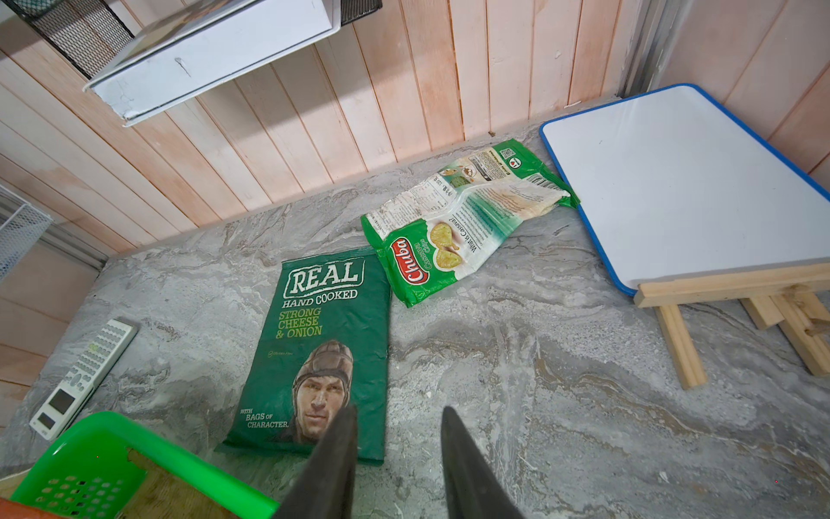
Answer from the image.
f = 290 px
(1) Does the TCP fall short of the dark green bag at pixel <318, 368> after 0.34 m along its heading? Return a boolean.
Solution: false
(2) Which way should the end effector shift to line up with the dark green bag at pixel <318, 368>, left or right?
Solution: left
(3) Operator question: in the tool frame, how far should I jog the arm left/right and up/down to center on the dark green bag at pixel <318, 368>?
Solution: left 0.103 m, down 0.191 m
